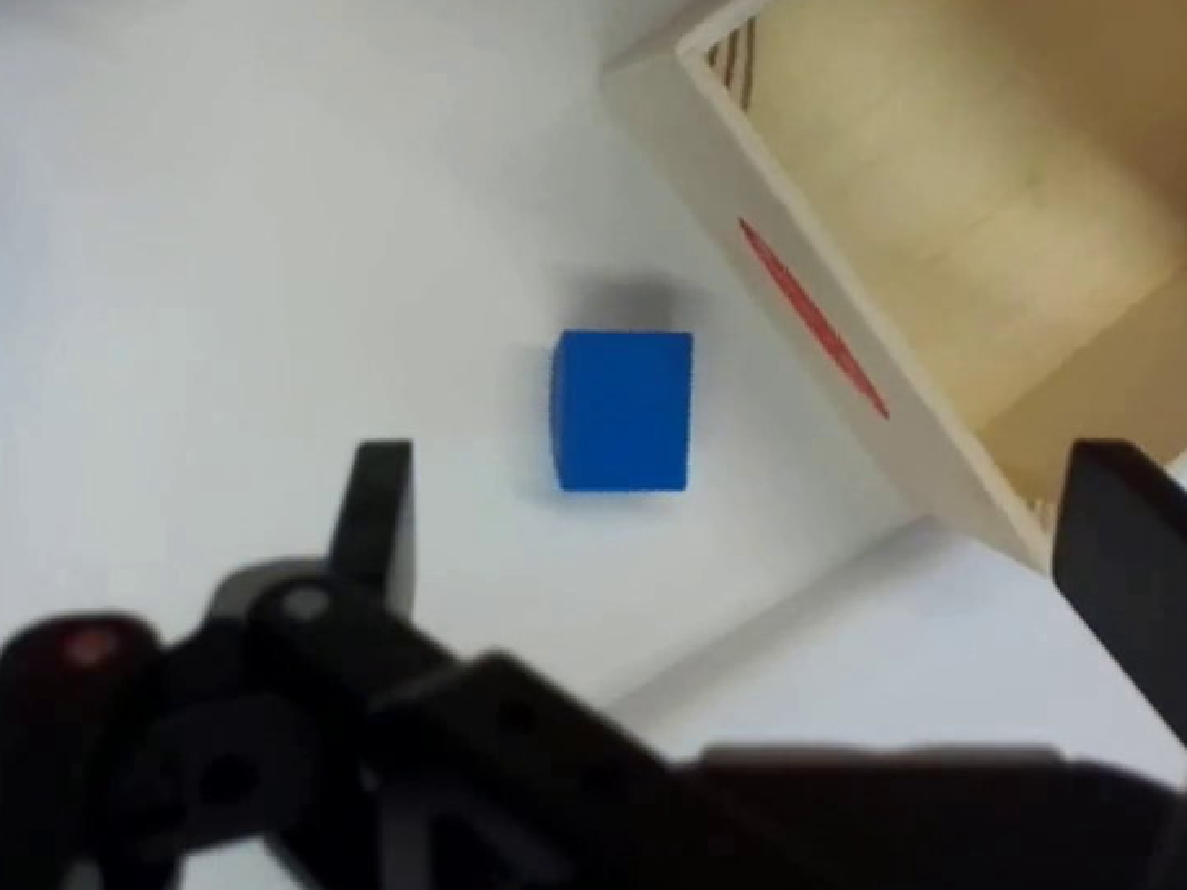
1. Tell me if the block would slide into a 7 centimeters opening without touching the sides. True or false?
True.
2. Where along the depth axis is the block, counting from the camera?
26.8 centimeters.
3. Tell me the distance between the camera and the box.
29.1 centimeters.
